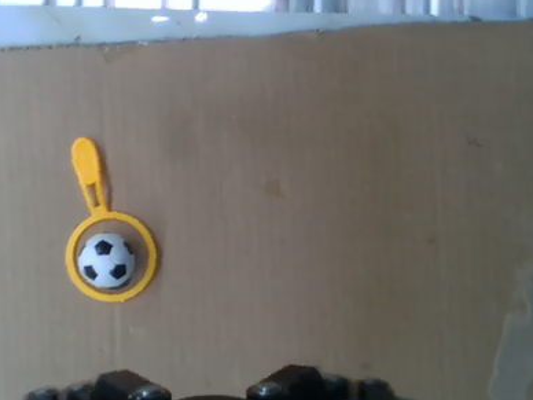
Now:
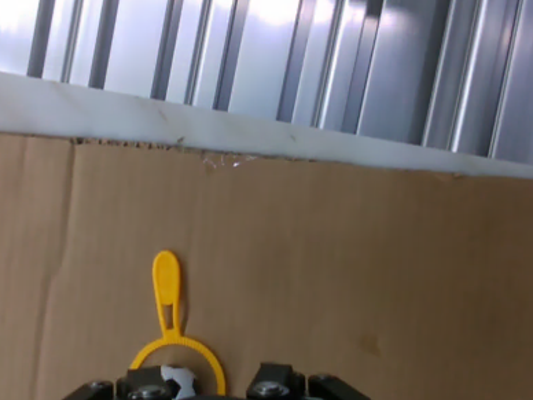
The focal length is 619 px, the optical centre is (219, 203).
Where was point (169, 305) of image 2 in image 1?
[92, 185]
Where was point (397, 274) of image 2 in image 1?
[286, 123]
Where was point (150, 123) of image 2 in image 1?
[46, 26]
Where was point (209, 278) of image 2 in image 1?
[124, 156]
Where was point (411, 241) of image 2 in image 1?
[293, 93]
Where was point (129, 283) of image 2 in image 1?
[52, 173]
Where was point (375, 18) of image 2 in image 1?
out of view
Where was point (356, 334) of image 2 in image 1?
[260, 182]
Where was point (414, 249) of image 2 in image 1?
[297, 99]
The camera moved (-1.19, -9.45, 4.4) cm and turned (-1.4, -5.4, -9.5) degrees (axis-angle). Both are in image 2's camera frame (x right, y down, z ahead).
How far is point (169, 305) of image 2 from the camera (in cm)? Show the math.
Match in image 1: (92, 185)
Lens distortion: small
Without the rotation = (92, 185) rotated by (1.4, 5.4, 9.5) degrees = (157, 155)
Disparity in y = 155 - 305 = -150 px
Pixels from centre = 155 - 203 = -48 px
Depth = (focal length * move down - pixels from centre * move ahead) / disparity = (619 * (-9.45) - (-48) * 4.4) / (-150) = (-5849.55 - (-211.2)) / (-150) = -5638.35 / (-150) = 37.6 cm
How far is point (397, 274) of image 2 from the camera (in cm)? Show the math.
Match in image 1: (286, 123)
Lens distortion: small
Without the rotation = (286, 123) rotated by (1.4, 5.4, 9.5) degrees = (360, 124)
Disparity in y = 124 - 274 = -150 px
Pixels from centre = 124 - 203 = -79 px
Depth = (focal length * move down - pixels from centre * move ahead) / disparity = (619 * (-9.45) - (-79) * 4.4) / (-150) = (-5849.55 - (-347.6)) / (-150) = -5501.95 / (-150) = 36.7 cm
